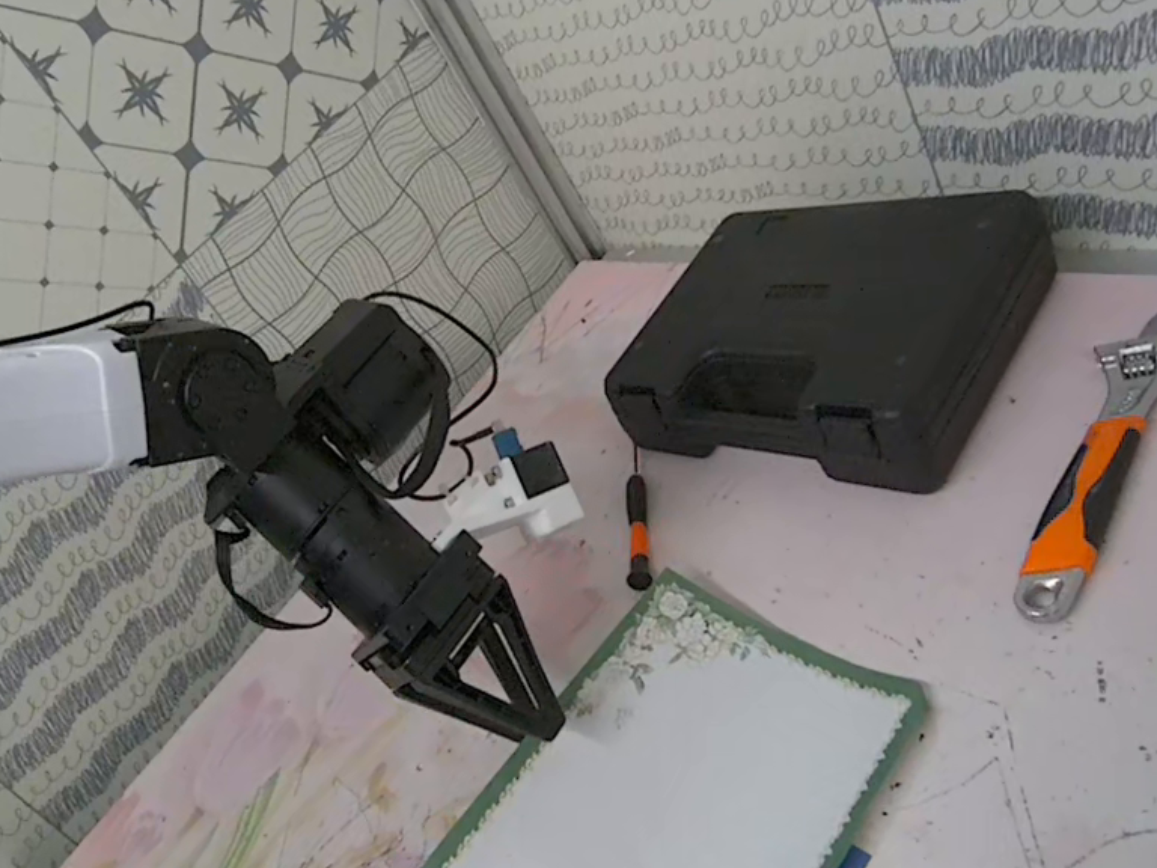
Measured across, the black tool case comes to 22cm.
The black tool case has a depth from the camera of 60cm.
